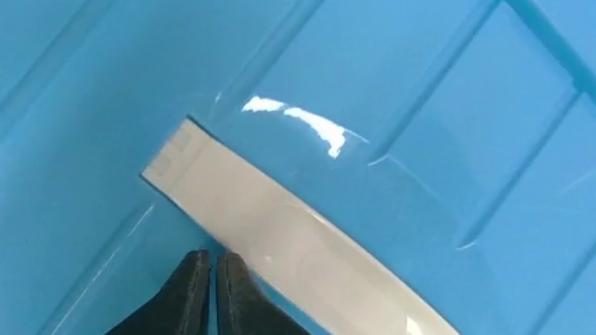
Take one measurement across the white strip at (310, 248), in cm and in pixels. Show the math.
Actual size ≈ 2.3 cm
Edge pixels: (277, 291), (331, 223)
Size in the image = √((331 - 277)² + (291 - 223)²) = 87 px
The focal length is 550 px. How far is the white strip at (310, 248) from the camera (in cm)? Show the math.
Depth = focal length · actual size / size in the image = 550 · 2.3 / 87 = 14.5 cm
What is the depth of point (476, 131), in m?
0.154
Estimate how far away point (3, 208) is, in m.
0.130
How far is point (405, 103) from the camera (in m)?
0.149
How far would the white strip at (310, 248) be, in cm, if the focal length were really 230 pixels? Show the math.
Depth = focal length · actual size / size in the image = 230 · 2.3 / 87 = 6.1 cm
